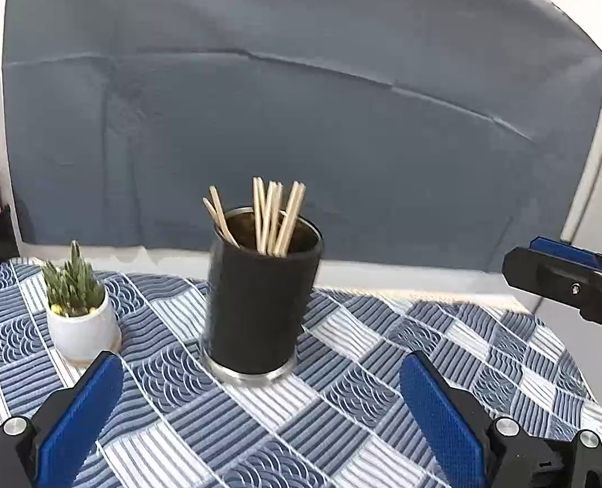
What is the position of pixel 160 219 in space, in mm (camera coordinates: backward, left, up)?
(-492, 212, 38)

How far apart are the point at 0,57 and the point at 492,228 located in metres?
0.922

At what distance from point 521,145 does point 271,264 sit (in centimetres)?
56.3

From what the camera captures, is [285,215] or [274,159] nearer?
[285,215]

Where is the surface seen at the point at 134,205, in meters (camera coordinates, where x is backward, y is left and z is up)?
(-0.471, 0.248, 0.060)

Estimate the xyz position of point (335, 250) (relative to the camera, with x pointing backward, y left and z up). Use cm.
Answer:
(-58.4, -5.8, -1.1)

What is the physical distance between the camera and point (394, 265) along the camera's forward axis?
62.7cm

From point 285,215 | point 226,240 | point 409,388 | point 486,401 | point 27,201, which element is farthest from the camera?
point 27,201

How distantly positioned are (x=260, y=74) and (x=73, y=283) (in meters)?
0.340

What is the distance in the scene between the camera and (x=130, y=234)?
1.619 feet

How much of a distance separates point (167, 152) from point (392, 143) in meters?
0.332

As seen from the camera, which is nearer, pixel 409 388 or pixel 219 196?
pixel 409 388

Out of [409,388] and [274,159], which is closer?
[409,388]

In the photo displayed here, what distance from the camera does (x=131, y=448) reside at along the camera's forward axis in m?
0.241

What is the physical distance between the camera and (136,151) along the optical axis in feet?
1.416

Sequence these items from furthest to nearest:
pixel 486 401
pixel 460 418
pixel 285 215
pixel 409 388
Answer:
pixel 486 401 → pixel 285 215 → pixel 409 388 → pixel 460 418

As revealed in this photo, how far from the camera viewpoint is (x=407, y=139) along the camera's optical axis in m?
0.501

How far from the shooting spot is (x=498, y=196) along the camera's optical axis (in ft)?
1.942

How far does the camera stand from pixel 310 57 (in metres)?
0.415

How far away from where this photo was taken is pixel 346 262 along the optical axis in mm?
601

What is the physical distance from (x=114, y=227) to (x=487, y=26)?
0.694 m

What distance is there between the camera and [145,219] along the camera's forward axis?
48.6cm

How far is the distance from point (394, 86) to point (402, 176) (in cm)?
14.6
